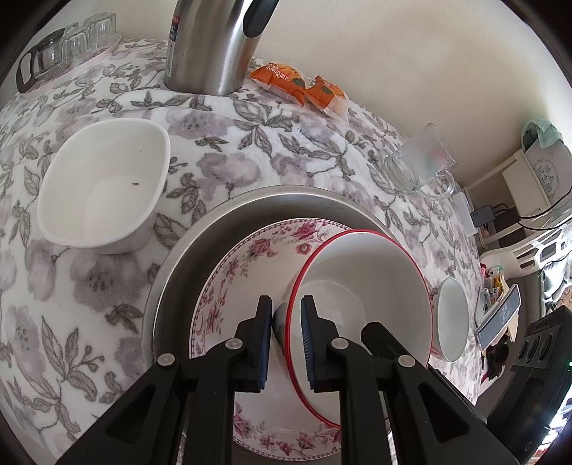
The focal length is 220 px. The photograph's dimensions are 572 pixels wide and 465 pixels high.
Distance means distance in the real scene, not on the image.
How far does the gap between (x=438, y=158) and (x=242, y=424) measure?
37.9 cm

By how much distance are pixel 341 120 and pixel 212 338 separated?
34.1cm

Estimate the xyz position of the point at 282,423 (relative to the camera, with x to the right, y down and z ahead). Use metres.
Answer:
(-0.002, 0.125, 0.118)

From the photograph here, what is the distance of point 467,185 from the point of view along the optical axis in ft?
1.78

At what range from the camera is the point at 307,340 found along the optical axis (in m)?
0.09

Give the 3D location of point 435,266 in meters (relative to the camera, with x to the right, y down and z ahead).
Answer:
(0.250, 0.034, 0.302)

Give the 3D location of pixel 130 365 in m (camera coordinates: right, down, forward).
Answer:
(-0.121, 0.093, 0.121)

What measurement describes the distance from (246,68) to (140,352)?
1.180 ft

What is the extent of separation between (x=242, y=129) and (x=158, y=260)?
0.575 ft

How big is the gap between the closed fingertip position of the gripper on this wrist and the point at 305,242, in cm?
5.4

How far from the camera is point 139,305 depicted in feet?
0.46

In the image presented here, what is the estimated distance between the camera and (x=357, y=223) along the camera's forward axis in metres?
0.18

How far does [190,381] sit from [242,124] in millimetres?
259

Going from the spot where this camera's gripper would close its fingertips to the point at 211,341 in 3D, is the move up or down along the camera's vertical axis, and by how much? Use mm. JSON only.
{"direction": "down", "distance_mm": 22}

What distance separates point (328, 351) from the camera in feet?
0.25

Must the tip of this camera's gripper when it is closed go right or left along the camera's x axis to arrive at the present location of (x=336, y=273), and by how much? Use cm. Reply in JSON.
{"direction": "right", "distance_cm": 3.8}

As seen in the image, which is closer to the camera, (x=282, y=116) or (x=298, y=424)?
(x=298, y=424)

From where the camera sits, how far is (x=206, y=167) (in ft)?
0.67

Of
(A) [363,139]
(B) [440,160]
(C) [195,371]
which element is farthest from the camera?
(A) [363,139]

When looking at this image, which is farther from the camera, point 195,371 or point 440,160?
point 440,160

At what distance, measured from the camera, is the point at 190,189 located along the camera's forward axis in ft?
0.62

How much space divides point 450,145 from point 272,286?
369mm

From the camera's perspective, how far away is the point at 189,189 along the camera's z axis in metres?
0.19

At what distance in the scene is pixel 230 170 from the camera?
21.2 centimetres

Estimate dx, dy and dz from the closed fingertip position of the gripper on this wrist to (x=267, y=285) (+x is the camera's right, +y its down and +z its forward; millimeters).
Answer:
(-12, -7, 24)

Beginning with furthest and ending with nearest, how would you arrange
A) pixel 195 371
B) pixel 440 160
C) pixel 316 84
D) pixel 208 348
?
pixel 316 84 > pixel 440 160 > pixel 208 348 > pixel 195 371
